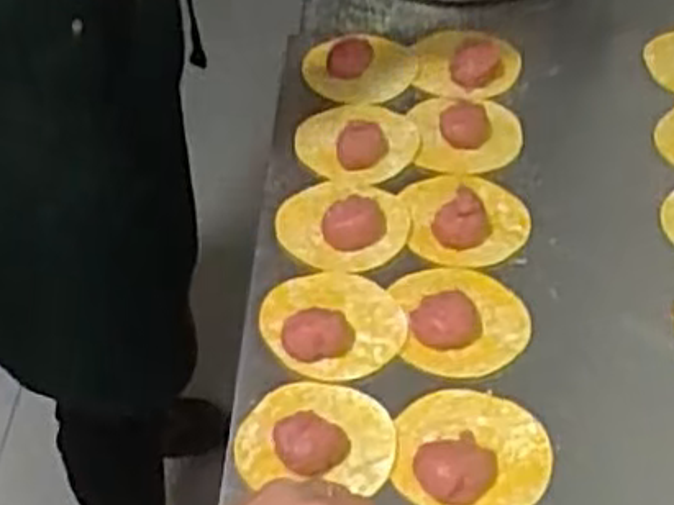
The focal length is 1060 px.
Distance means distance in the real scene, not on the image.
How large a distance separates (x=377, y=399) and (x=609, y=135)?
268 mm

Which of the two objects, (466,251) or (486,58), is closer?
(466,251)

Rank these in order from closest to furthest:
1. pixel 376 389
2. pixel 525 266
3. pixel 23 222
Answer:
pixel 376 389
pixel 525 266
pixel 23 222

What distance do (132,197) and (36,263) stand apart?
12.5 centimetres

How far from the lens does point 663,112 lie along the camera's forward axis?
0.75 metres

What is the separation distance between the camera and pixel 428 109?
75.2 cm

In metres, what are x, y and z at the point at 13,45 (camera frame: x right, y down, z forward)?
(-0.229, -0.148, 0.733)

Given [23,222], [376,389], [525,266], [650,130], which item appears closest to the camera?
[376,389]

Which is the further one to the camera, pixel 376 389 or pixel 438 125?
pixel 438 125

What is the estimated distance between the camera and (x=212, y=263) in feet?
5.22

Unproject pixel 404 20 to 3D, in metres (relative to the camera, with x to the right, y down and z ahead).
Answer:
(0.050, -0.175, 0.811)

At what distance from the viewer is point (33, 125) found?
0.81 m

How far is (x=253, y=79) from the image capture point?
118.9cm

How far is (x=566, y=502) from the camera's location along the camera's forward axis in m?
0.56

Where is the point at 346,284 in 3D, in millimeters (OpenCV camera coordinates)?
(6, 19, 647)

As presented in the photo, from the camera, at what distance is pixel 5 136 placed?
830 mm

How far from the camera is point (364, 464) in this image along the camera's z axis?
22.39 inches

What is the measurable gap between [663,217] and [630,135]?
0.09 metres

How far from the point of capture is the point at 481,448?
57.7cm

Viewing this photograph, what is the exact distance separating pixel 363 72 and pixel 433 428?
0.30 m

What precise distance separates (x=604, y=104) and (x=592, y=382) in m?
0.24

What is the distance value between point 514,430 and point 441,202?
0.17 metres

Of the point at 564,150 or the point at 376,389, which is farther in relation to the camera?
the point at 564,150
